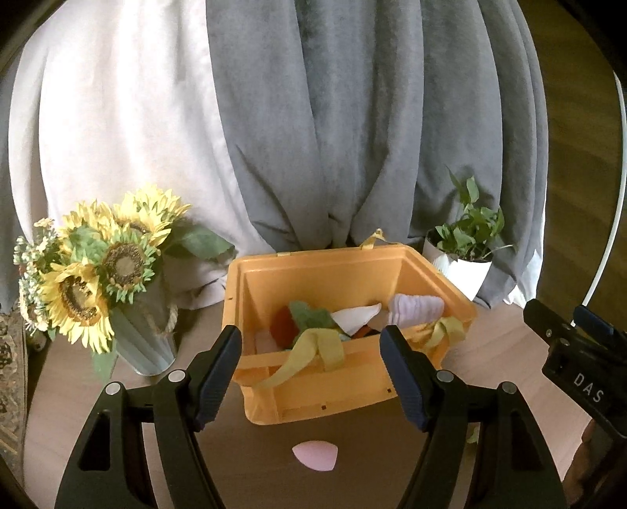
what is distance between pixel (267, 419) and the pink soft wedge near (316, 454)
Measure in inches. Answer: Around 3.0 inches.
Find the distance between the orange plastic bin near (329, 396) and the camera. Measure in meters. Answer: Around 0.262 meters.
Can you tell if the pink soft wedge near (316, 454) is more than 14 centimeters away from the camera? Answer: Yep.
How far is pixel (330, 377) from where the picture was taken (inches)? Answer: Around 9.2 inches.
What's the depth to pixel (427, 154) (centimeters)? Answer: Around 40.8 centimeters.
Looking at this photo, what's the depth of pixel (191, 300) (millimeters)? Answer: Around 440 millimeters.
